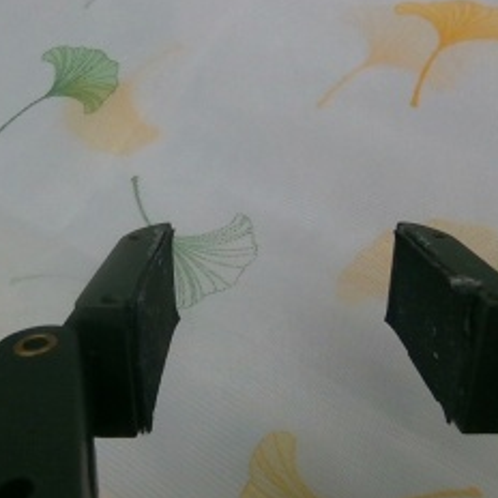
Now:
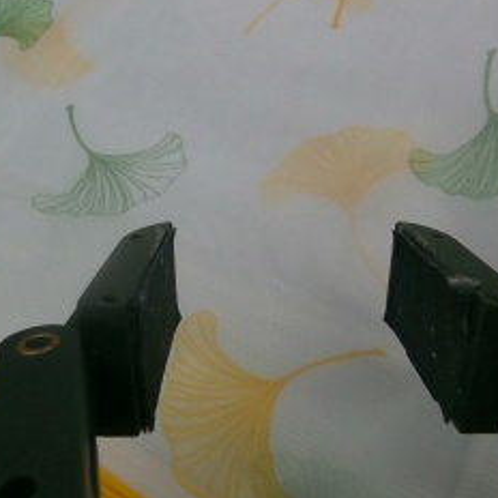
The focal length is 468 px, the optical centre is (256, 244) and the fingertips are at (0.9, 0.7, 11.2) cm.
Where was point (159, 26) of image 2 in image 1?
[228, 95]
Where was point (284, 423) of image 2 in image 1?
out of view
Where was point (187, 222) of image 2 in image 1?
[258, 317]
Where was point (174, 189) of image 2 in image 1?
[246, 281]
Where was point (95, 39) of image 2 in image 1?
[161, 105]
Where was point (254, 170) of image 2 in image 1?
[330, 264]
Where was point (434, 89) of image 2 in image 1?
out of view
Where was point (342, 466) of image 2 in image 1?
out of view
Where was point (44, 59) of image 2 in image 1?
[108, 123]
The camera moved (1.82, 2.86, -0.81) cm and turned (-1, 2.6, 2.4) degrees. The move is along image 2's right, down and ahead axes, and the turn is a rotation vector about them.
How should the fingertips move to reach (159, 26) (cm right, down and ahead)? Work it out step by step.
In image 1: (228, 95)
Lens distortion: small
With the camera's turn undone = (228, 95) rotated by (1, -2.6, -2.4) degrees = (200, 87)
Shift in y = 87 - 26 = 61 px
Pixels from centre = 87 - 244 = -157 px
Depth = (focal length × move down - pixels from centre × move ahead) / shift = (468 × 2.86 - (-157) × (-0.81)) / 61 = (1338.48 - 127.17) / 61 = 1211.31 / 61 = 19.9 cm
Right of the camera = (x - centre x) × depth / focal length = (159 - 256) × 19.9 / 468 = -4.1 cm
Down from the camera = (y - centre y) × depth / focal length = (26 - 244) × 19.9 / 468 = -9.3 cm
Offset = (right, down, depth) - fingertips = (-4.1, -9.3, 19.9) - (0.9, 0.7, 11.2) = (-5.0, -10.0, 8.7) cm
If I closed now, would that point be between the fingertips? no
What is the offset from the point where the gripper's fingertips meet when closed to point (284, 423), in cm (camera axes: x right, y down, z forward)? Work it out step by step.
In image 1: out of view, so can't triangulate
Estimated depth ≈ 12.5 cm
Right of the camera = (x - centre x) × depth / focal length = (284 - 256) × 12.5 / 468 = 0.7 cm
Down from the camera = (y - centre y) × depth / focal length = (423 - 244) × 12.5 / 468 = 4.8 cm
Offset = (right, down, depth) - fingertips = (0.7, 4.8, 12.5) - (0.9, 0.7, 11.2) = (-0.2, 4.1, 1.3) cm
If I closed now, would that point be between the fingertips? no
